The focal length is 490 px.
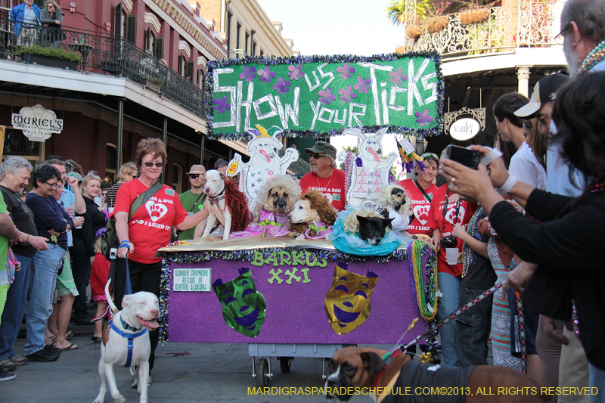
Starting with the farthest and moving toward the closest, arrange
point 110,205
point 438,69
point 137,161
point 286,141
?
point 286,141 → point 110,205 → point 438,69 → point 137,161

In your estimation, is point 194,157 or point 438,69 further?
point 194,157

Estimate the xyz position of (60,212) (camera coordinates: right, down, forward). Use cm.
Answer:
(-297, 14, 602)

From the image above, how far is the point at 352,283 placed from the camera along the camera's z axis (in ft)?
14.5

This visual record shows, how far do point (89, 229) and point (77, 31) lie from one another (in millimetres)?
9713

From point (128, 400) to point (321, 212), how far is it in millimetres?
2514

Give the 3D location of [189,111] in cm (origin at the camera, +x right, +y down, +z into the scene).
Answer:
(-430, -342, 1867)

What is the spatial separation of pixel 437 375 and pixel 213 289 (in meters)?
2.48

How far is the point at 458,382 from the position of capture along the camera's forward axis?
2.58 metres

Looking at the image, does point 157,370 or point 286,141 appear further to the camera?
point 286,141

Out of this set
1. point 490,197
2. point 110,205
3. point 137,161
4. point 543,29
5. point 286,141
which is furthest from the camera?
point 286,141

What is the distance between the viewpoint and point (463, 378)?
8.53ft

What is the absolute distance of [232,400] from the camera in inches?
168

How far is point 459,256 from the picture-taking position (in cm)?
453

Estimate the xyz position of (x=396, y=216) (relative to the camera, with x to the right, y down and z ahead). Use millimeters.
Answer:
(919, 148, 4797)

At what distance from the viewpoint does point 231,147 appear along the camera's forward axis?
23297 millimetres

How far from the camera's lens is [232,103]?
650cm

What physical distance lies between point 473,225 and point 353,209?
1125 millimetres

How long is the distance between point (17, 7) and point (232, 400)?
42.3 feet

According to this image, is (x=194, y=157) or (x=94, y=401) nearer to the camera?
(x=94, y=401)

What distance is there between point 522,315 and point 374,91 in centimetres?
360

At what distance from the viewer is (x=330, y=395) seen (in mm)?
2844

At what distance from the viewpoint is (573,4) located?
2.30 metres
